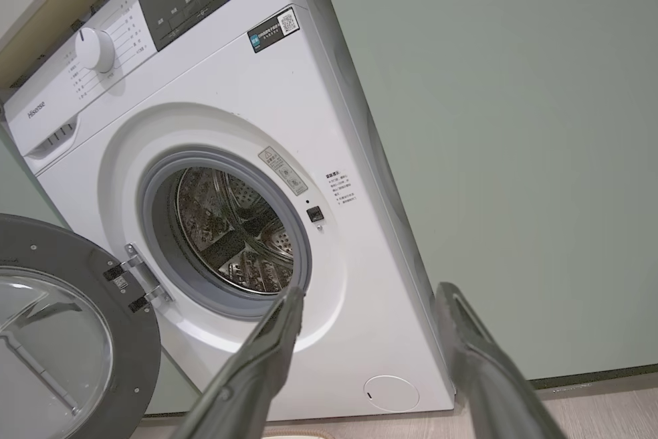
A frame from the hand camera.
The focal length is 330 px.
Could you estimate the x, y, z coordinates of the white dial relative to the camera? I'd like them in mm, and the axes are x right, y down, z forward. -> (-377, -263, 430)
